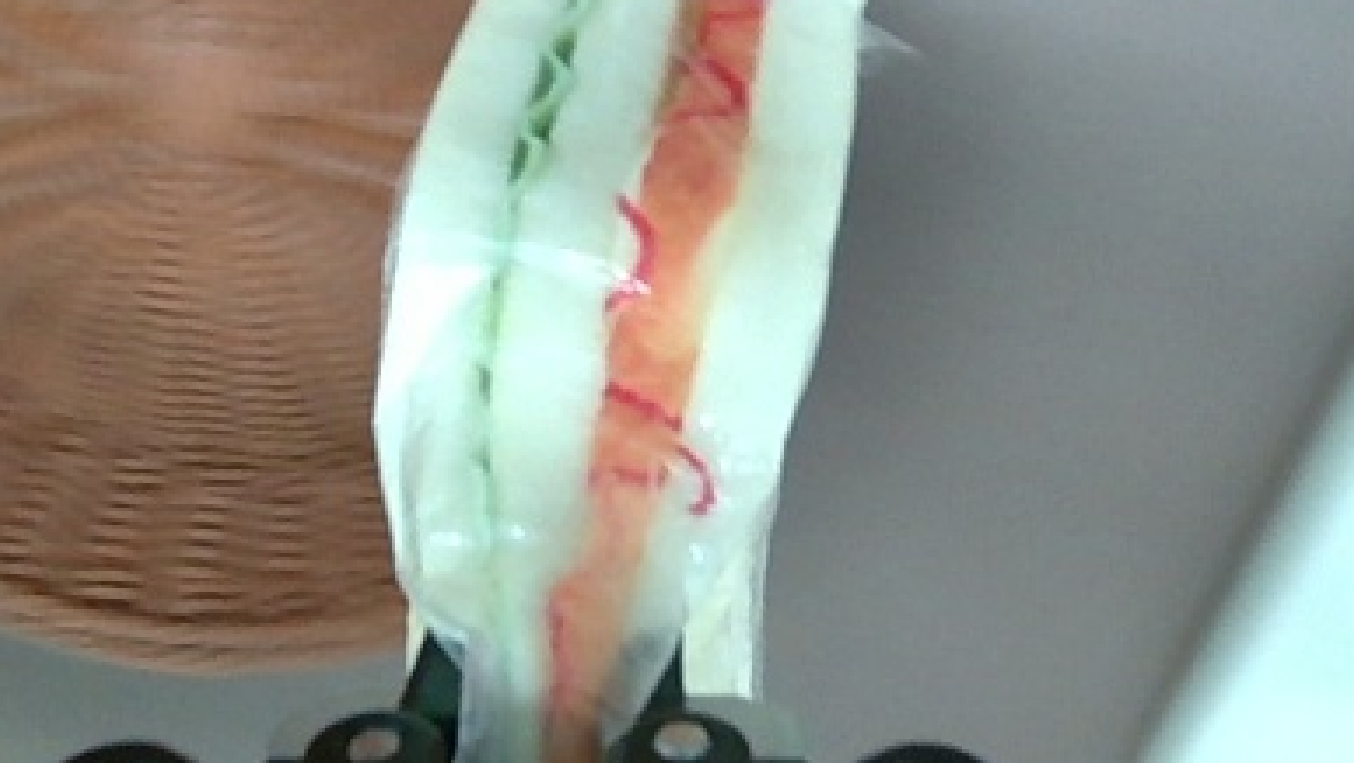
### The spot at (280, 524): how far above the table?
0.030 m

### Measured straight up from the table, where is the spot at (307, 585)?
0.046 m

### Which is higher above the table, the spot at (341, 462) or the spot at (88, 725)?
the spot at (341, 462)

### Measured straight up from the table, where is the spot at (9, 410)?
0.024 m

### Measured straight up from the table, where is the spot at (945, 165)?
0.000 m

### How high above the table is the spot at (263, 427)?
0.016 m

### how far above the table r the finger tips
0.212 m

